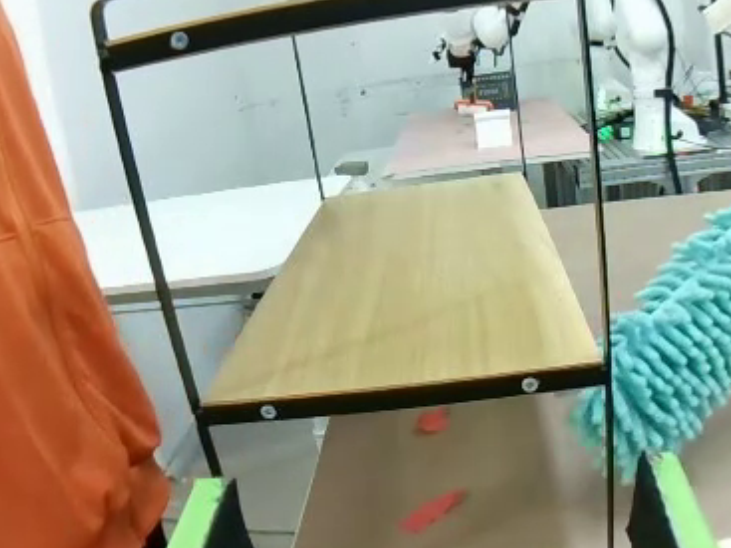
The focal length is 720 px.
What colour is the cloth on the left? Orange
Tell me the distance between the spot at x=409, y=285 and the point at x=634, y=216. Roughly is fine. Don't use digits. six hundred sixty millimetres
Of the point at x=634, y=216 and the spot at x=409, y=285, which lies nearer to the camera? the spot at x=409, y=285
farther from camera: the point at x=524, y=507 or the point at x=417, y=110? the point at x=417, y=110
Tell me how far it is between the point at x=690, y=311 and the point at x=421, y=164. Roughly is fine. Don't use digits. one thousand six hundred twenty millimetres
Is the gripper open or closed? The gripper is open, with its two fingers wide apart.
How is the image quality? Bright but slightly blurry
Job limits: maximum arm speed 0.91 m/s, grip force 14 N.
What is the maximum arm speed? The maximum arm speed is 0.91 m/s.
